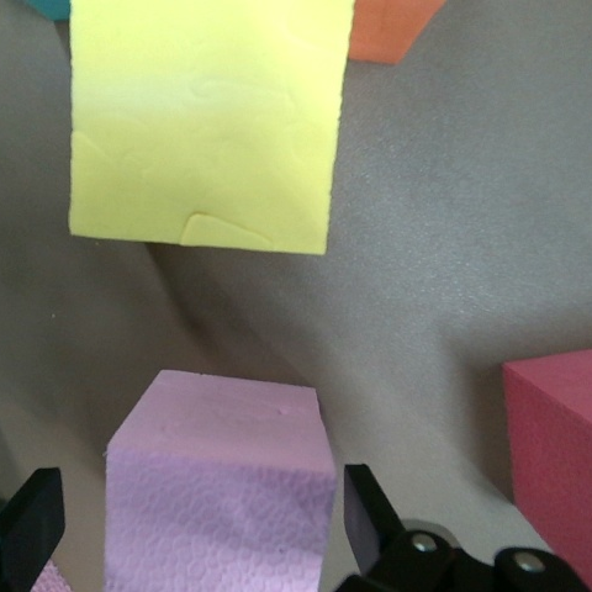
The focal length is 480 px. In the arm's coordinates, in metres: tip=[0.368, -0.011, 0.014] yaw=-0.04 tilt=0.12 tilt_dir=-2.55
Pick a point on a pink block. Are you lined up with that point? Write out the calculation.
Pink block: pixel (569, 397)
Where the gripper would land: (204, 471)
Offset right in the picture ~ 0.111 m
Offset up in the picture ~ 0.032 m
Picture right, in the arm's axes = (cos(yaw), sin(yaw)) = (cos(-0.04), sin(-0.04)) = (0.999, -0.040)
Picture up, in the arm's axes = (-sin(yaw), cos(yaw)) = (0.040, 0.999)
Move = offset right * picture right + offset up * picture up = 0.111 * (0.999, -0.040) + 0.032 * (0.040, 0.999) = (0.112, 0.028) m
Goal = tip + move = (0.368, -0.011) + (0.112, 0.028) = (0.480, 0.017) m
Distance to move = sqrt(0.112**2 + 0.028**2) = 0.115 m
Lined up (within 0.02 m)? 0.115 >= 0.02, so no
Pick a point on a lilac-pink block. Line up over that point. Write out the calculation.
Lilac-pink block: pixel (221, 465)
Where the gripper would land: (204, 471)
Offset right in the picture ~ 0.012 m
Offset up in the picture ~ 0.029 m
Picture right, in the arm's axes = (cos(yaw), sin(yaw)) = (cos(-0.04), sin(-0.04)) = (0.999, -0.040)
Picture up, in the arm's axes = (-sin(yaw), cos(yaw)) = (0.040, 0.999)
Move = offset right * picture right + offset up * picture up = 0.012 * (0.999, -0.040) + 0.029 * (0.040, 0.999) = (0.013, 0.028) m
Goal = tip + move = (0.368, -0.011) + (0.013, 0.028) = (0.381, 0.017) m
Distance to move = sqrt(0.013**2 + 0.028**2) = 0.031 m
Lined up to begin with (within 0.02 m)? 0.031 >= 0.02, so no
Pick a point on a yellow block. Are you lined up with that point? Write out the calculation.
Yellow block: pixel (206, 99)
Where the gripper would land: (204, 471)
Offset right in the picture ~ 0.009 m
Offset up in the picture ~ 0.112 m
Picture right, in the arm's axes = (cos(yaw), sin(yaw)) = (cos(-0.04), sin(-0.04)) = (0.999, -0.040)
Picture up, in the arm's axes = (-sin(yaw), cos(yaw)) = (0.040, 0.999)
Move = offset right * picture right + offset up * picture up = 0.009 * (0.999, -0.040) + 0.112 * (0.040, 0.999) = (0.013, 0.112) m
Goal = tip + move = (0.368, -0.011) + (0.013, 0.112) = (0.381, 0.101) m
Distance to move = sqrt(0.013**2 + 0.112**2) = 0.113 m
Lined up (within 0.02 m)? 0.113 >= 0.02, so no
